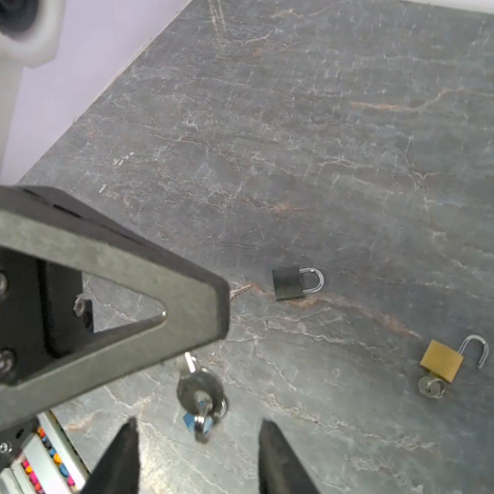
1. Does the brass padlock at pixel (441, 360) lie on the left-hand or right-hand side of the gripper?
right
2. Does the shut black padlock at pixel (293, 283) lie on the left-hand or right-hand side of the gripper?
right
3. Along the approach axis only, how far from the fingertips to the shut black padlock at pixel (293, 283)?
roughly 23.3 cm
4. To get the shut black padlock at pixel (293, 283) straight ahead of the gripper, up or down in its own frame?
down
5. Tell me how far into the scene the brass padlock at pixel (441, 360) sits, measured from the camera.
roughly 28.3 cm
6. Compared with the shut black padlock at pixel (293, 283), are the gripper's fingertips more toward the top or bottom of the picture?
bottom
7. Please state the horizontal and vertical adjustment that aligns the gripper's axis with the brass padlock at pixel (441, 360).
right 20.9 cm / down 11.8 cm
